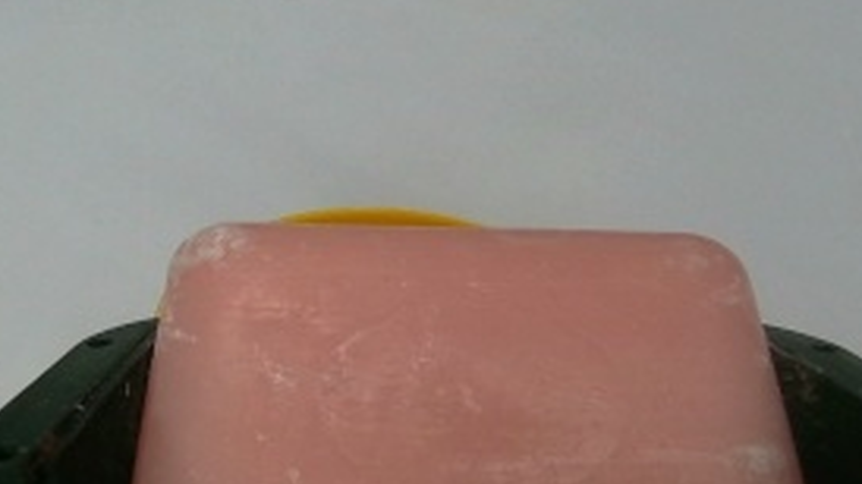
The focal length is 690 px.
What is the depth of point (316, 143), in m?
0.21
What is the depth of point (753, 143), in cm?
20.1
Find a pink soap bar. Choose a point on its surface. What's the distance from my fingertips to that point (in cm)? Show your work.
Where the fingertips would meet: pixel (446, 372), depth ≈ 11.2 cm
Pink soap bar: pixel (470, 469), depth ≈ 7.3 cm
Ahead = object depth - fingertip depth = 7.3 - 11.2 = -3.9 cm
Right of the fingertips ≈ -0.1 cm
Down from the fingertips ≈ 0.8 cm
Total distance = sqrt(ahead^2 + right^2 + down^2) = sqrt((-3.9)^2 + (-0.1)^2 + 0.8^2) = 4.0 cm
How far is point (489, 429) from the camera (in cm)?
7.5
